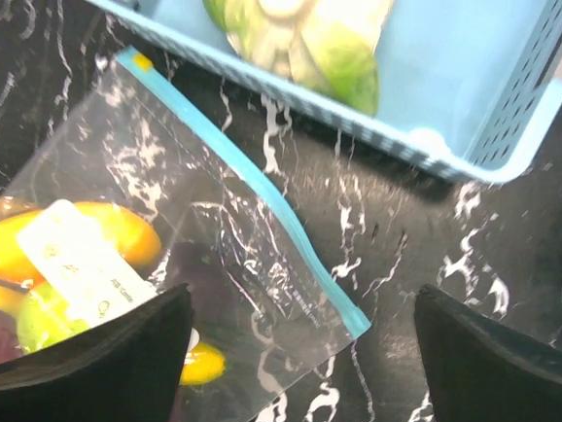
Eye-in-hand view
1. Do we move right or left to line up with the white label at x=81, y=263?
Left.
2. The white label at x=81, y=263: how far in front of the fingers, along the direction the hand points? Give it in cm. Roughly is fine.
7 cm.
